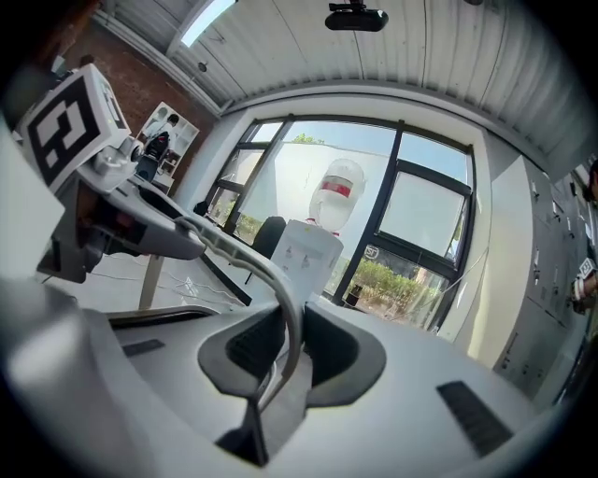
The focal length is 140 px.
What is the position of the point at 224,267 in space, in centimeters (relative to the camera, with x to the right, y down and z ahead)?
(-76.0, 35.3, 135.3)

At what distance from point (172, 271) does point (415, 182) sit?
8.027ft

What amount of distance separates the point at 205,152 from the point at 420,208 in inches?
142.26

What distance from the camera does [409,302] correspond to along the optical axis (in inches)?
37.49

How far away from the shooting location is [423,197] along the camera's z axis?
105.1 cm

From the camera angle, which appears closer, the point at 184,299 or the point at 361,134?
the point at 184,299

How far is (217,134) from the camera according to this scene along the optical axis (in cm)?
235.2

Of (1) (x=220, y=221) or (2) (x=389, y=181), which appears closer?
(2) (x=389, y=181)

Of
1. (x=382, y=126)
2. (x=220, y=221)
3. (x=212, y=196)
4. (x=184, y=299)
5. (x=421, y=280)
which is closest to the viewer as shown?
(x=184, y=299)

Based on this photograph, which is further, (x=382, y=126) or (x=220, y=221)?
(x=220, y=221)

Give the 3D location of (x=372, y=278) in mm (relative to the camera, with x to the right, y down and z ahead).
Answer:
(659, 396, 1120)

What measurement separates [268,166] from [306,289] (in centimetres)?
184.1

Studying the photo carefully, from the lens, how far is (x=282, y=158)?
1856 millimetres

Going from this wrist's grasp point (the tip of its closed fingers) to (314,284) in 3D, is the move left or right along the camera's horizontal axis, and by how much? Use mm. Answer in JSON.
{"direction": "right", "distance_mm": 90}

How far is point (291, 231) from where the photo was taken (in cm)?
76.5

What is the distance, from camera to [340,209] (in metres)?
0.763

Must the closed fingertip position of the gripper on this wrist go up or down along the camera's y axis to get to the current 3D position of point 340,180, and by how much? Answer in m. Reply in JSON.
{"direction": "up", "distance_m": 0.355}

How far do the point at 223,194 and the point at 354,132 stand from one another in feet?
7.284

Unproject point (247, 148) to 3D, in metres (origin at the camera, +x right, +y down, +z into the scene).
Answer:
(-0.914, -1.547, 2.249)

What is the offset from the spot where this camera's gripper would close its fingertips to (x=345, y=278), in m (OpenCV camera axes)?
(0.415, 0.331, 1.027)

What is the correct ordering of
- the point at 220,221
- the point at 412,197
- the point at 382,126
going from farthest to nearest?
the point at 220,221 → the point at 382,126 → the point at 412,197

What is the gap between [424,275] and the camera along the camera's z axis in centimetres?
94.4

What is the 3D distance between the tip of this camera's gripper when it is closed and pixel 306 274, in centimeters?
60.3

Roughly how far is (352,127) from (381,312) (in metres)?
2.168

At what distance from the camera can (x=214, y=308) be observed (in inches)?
34.73

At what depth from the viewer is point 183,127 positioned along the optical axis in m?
1.912

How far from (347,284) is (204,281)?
130.3cm
